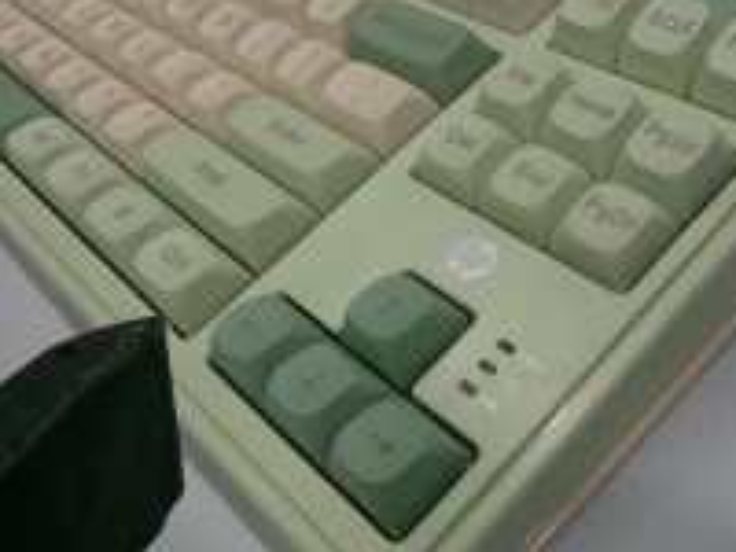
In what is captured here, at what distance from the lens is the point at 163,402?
0.093 m

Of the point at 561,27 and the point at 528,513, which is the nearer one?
the point at 528,513

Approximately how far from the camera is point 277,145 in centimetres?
18.4

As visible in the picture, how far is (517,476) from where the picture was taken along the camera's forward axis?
0.409 feet

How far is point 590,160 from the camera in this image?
15.1 cm

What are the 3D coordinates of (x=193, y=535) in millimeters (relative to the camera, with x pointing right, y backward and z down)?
(-33, -161, 51)

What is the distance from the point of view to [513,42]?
7.34 inches

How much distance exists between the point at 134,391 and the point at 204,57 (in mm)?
158

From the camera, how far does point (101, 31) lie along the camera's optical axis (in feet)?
0.794

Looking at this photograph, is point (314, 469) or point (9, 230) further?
point (9, 230)

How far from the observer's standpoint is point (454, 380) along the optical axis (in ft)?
0.447

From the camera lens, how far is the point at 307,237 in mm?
169

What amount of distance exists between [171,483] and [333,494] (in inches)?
1.68

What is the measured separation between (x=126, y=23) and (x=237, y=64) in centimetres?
4.6

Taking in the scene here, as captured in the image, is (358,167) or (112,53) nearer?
(358,167)

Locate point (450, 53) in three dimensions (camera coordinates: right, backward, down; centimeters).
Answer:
(1.9, -18.0, -5.0)

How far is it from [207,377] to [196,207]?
0.140ft

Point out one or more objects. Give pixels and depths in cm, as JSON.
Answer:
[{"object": "arrow keys", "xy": [336, 377], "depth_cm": 13.8}]
